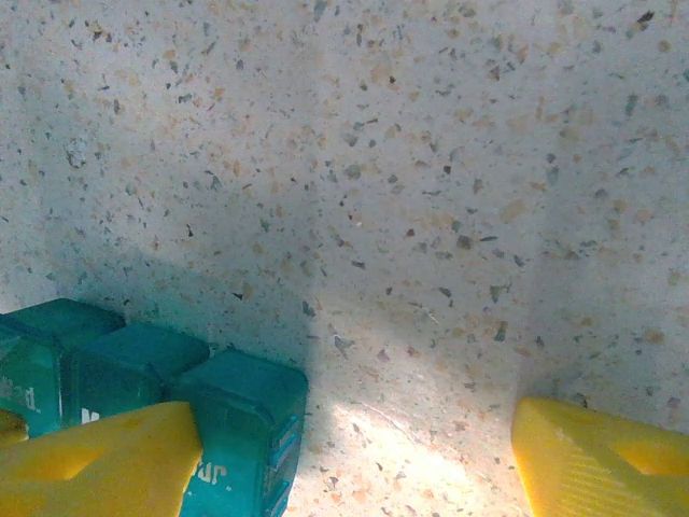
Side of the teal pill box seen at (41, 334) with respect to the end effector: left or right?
Left, that's it.
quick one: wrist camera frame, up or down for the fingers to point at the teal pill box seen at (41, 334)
Shift up.
